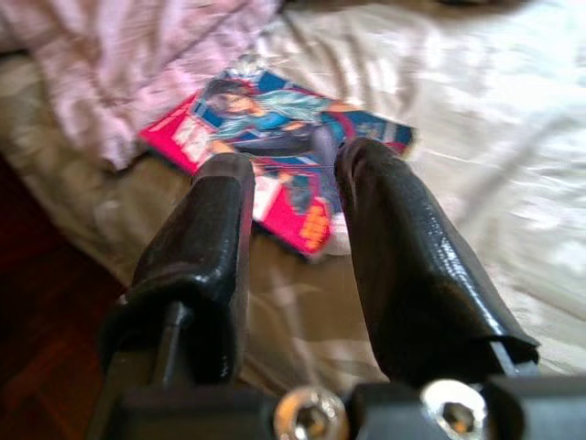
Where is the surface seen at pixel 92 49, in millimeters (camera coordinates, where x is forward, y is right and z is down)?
(402, -219, -184)

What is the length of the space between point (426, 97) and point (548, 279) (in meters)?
0.209

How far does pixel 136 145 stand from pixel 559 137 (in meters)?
0.394

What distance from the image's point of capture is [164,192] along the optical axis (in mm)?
327

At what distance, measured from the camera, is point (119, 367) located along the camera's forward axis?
0.068m

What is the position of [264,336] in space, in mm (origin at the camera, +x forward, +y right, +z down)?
(278, -21, 90)

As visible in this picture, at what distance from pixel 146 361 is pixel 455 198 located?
28.8 centimetres

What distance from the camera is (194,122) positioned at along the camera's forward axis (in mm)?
350

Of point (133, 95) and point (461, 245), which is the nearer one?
point (461, 245)

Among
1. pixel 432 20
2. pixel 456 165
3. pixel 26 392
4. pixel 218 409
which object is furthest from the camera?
pixel 26 392

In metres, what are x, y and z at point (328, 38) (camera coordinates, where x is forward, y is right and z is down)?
(0.445, 0.045, -0.218)

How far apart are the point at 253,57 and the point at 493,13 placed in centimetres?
31.7

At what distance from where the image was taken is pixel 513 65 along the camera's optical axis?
404 millimetres

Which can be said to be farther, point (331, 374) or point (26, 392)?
point (26, 392)

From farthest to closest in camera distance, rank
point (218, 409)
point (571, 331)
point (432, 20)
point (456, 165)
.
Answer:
point (432, 20) > point (456, 165) > point (571, 331) > point (218, 409)

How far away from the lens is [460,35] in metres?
0.442

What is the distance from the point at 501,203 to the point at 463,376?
0.880ft

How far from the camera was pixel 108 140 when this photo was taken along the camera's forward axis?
0.333m

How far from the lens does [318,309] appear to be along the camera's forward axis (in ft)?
0.865

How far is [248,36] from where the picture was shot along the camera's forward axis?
42.8 cm

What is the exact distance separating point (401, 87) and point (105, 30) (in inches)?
13.06

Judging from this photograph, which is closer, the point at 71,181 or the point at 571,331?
the point at 571,331

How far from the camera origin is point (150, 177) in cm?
33.7
